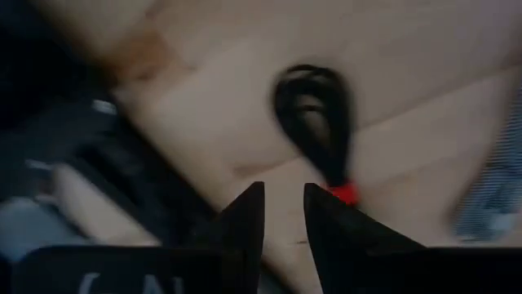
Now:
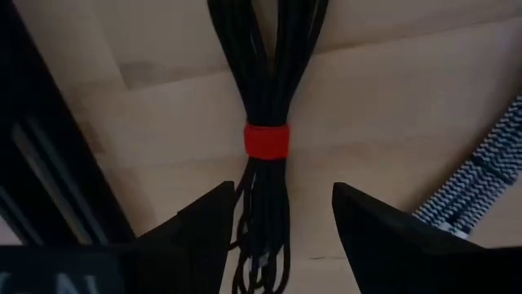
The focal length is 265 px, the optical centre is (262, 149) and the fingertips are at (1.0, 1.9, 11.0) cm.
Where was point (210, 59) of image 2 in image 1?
[285, 152]
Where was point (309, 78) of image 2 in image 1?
[358, 147]
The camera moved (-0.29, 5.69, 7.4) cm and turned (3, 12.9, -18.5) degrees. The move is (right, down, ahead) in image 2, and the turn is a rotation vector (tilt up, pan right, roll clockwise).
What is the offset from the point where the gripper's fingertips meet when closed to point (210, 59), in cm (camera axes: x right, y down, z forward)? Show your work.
In image 1: (285, 152)
Lens distortion: small
With the camera's turn undone = (285, 152) rotated by (-3, -12.9, 18.5) degrees = (222, 163)
Disparity in y = 163 - 59 = 104 px
Pixels from centre = 163 - 149 = 14 px
Depth = (focal length × move down - pixels from centre × move ahead) / disparity = (265 × 5.69 - 14 × 7.4) / 104 = (1507.85 - 103.6) / 104 = 1404.25 / 104 = 13.5 cm
Right of the camera = (x - centre x) × depth / focal length = (210 - 262) × 13.5 / 265 = -2.6 cm
Down from the camera = (y - centre y) × depth / focal length = (59 - 149) × 13.5 / 265 = -4.6 cm
Offset = (right, down, depth) - fingertips = (-2.6, -4.6, 13.5) - (1.0, 1.9, 11.0) = (-3.6, -6.5, 2.5) cm
Between the fingers? no
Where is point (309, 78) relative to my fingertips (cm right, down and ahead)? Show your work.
In image 1: (358, 147)
Lens distortion: small
With the camera's turn undone = (358, 147) rotated by (-3, -12.9, 18.5) degrees = (290, 180)
Disparity in y = 180 - 78 = 102 px
Pixels from centre = 180 - 149 = 31 px
Depth = (focal length × move down - pixels from centre × move ahead) / disparity = (265 × 5.69 - 31 × 7.4) / 102 = (1507.85 - 229.4) / 102 = 1278.45 / 102 = 12.5 cm
Right of the camera = (x - centre x) × depth / focal length = (309 - 262) × 12.5 / 265 = 2.2 cm
Down from the camera = (y - centre y) × depth / focal length = (78 - 149) × 12.5 / 265 = -3.3 cm
Offset = (right, down, depth) - fingertips = (2.2, -3.3, 12.5) - (1.0, 1.9, 11.0) = (1.2, -5.2, 1.5) cm
Between the fingers? no
